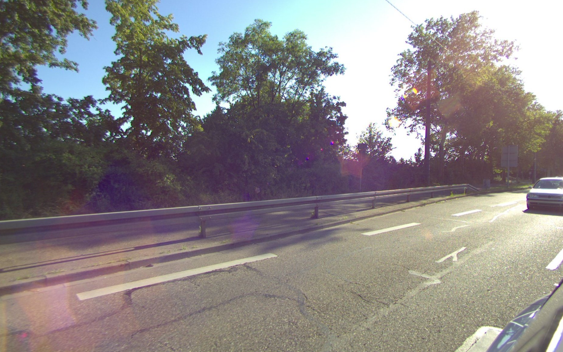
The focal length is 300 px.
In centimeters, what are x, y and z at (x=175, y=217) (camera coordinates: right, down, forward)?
(-201, 76, 569)

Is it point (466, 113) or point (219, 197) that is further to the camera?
point (466, 113)

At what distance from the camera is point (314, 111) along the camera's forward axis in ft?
66.0

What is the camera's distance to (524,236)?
7291 millimetres

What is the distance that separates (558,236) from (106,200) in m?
11.3

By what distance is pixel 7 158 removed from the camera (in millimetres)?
7347

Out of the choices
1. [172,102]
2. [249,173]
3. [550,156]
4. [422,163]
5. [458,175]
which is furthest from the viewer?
[550,156]

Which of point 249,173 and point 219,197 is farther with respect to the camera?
point 249,173

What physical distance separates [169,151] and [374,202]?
9.16m

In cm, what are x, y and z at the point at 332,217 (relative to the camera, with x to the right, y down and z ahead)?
(157, 122, 927)

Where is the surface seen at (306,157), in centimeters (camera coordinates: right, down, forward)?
(201, -143, 2377)

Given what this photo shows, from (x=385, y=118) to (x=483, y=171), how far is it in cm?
2681

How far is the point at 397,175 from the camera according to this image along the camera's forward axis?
2305cm

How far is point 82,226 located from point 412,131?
32.8 m

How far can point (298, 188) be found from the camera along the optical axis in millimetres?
14154

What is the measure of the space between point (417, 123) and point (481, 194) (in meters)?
12.8

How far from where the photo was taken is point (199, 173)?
1261cm

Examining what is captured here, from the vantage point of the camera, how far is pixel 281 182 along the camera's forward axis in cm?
1377

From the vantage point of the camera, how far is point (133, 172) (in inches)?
358

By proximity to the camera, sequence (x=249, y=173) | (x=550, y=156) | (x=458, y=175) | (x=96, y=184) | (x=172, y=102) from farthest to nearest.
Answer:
(x=550, y=156) > (x=458, y=175) > (x=172, y=102) > (x=249, y=173) > (x=96, y=184)

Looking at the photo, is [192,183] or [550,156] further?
[550,156]

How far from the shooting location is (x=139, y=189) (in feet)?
29.4

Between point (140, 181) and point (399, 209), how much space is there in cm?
957
